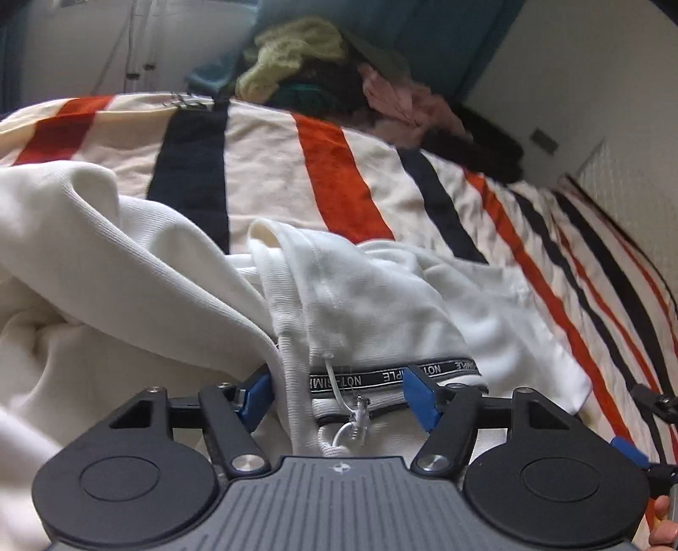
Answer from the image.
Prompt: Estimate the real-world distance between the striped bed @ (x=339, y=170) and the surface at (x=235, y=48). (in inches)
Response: Approx. 46.3 in.

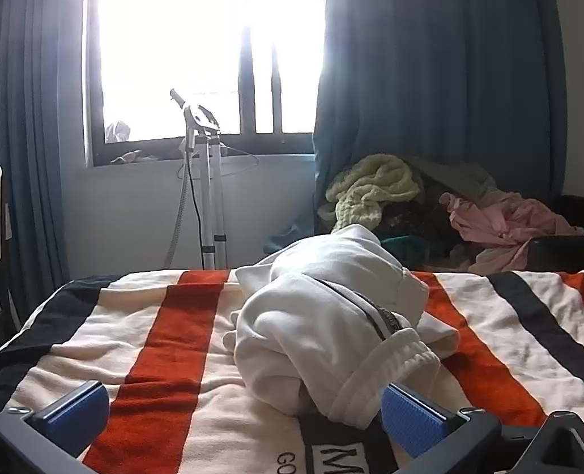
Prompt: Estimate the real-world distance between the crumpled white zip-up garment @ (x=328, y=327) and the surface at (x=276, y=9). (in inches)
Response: Approx. 75.1 in.

